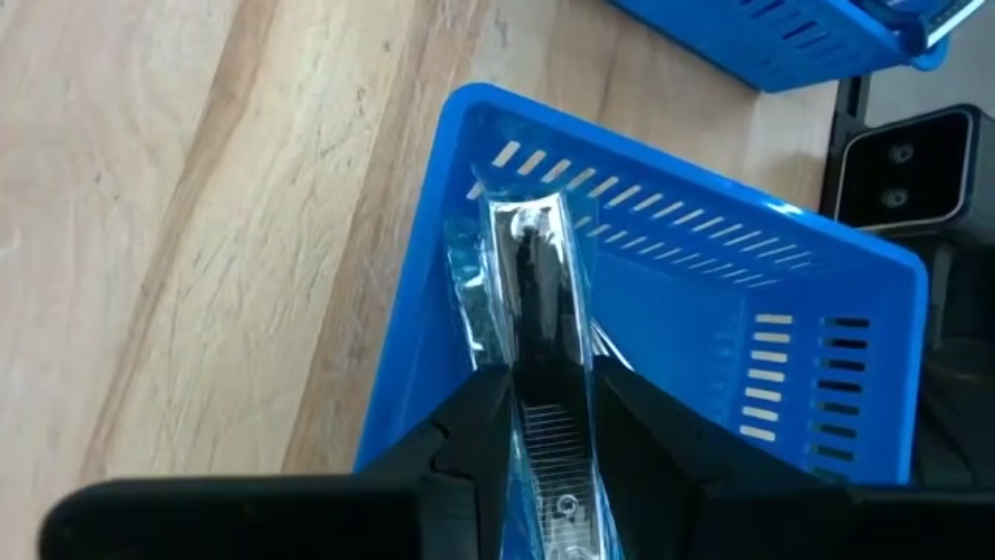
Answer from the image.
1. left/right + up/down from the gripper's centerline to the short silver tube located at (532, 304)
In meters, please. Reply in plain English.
The move is 0.004 m left and 0.017 m up.
